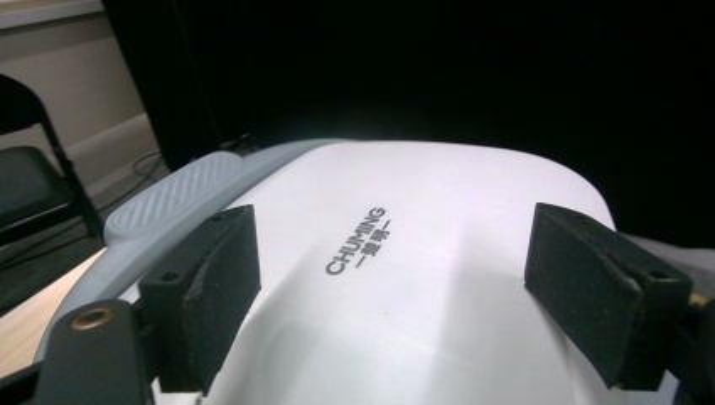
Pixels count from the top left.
[request] the depth at pixel (333, 105), in inches?
[reply] about 55.8 inches
[request] For the log: distance between pixel (167, 284) and pixel (231, 112), in inches?
[reply] about 66.7 inches
[request] What's the depth to pixel (631, 208), in inches?
[reply] about 40.2 inches
[request] Has pixel (444, 86) got more than 68 inches of space between it and the camera?
[reply] no
[request] Compute the depth of pixel (311, 26) in camera coordinates. Measure in inches.
[reply] about 49.3 inches
